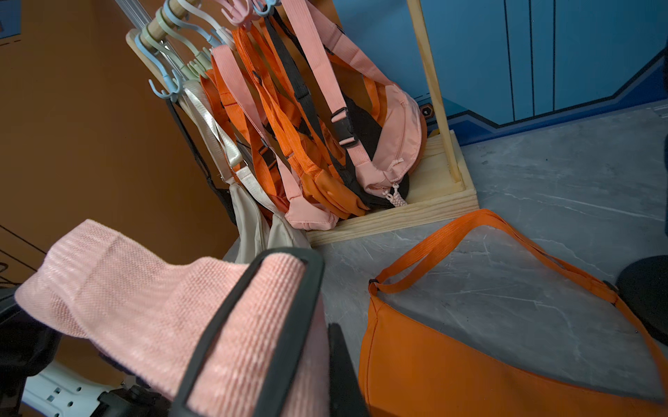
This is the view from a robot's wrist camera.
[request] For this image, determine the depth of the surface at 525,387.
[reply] 25.4 cm
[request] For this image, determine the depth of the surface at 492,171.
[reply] 53.1 cm
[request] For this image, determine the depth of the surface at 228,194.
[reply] 68.7 cm
